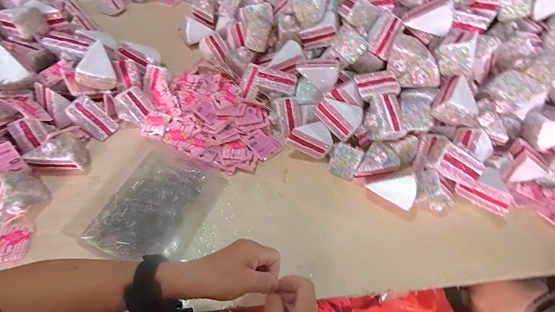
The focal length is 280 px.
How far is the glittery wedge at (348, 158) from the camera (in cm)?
56.4
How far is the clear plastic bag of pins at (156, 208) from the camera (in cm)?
51.7
